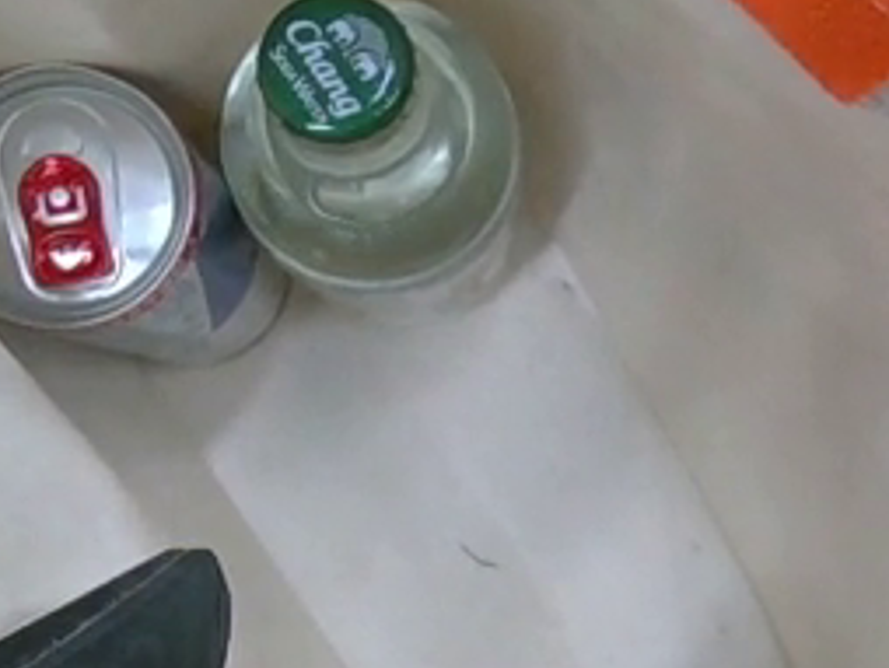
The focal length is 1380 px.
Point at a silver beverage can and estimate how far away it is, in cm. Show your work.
Position in the image: (82, 222)
Endpoints: (10, 319), (186, 144)
Apparent size = √((186 − 10)² + (319 − 144)²) = 248 px
True size ≈ 4.9 cm
Depth = focal length × true size / apparent size = 1380 × 4.9 / 248 = 27.3 cm
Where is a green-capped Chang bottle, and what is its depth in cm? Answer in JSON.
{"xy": [369, 110], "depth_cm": 23.7}
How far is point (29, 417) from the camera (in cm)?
23.3
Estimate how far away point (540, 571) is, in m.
0.404
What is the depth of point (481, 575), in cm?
40.3
